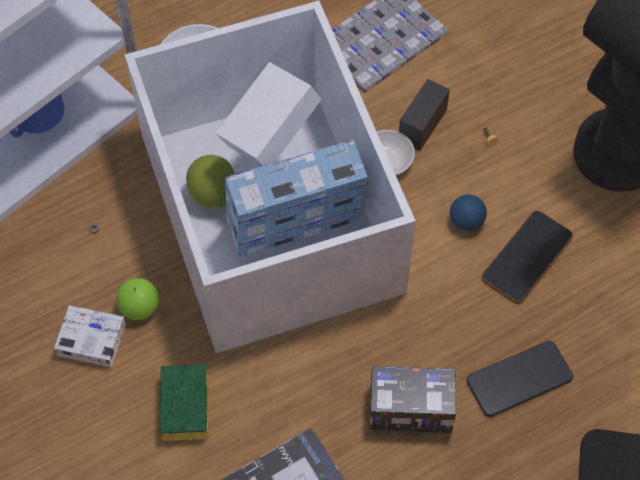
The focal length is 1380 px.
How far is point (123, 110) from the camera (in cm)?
221.7
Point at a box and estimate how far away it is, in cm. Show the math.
Pixel: (90, 336)
Edges: (61, 330), (119, 342)
Apparent size = √((119 − 61)² + (342 − 330)²) = 59 px
Actual size ≈ 8.7 cm
Distance = focal length × actual size / apparent size = 1380 × 8.7 / 59 = 203.5 cm
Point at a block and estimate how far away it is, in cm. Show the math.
Pixel: (424, 113)
Edges: (408, 138), (442, 86)
Apparent size = √((442 − 408)² + (138 − 86)²) = 62 px
Actual size ≈ 9.9 cm
Distance = focal length × actual size / apparent size = 1380 × 9.9 / 62 = 220.4 cm
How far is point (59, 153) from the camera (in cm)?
217.8
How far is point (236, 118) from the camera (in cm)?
199.3
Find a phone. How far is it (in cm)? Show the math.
Pixel: (519, 378)
Edges: (475, 398), (563, 358)
Apparent size = √((563 − 475)² + (398 − 358)²) = 97 px
Actual size ≈ 14.5 cm
Distance = focal length × actual size / apparent size = 1380 × 14.5 / 97 = 206.3 cm
